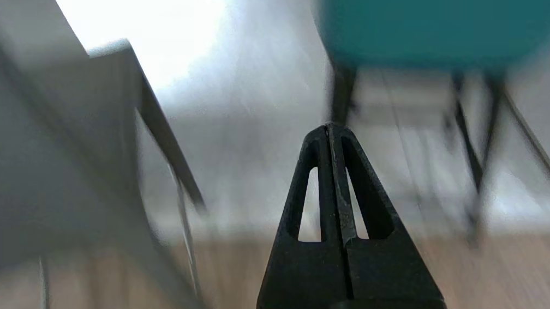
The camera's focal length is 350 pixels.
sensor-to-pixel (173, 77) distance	155 centimeters.
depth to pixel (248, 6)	194 centimeters.
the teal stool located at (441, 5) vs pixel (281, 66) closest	The teal stool located at (441, 5).
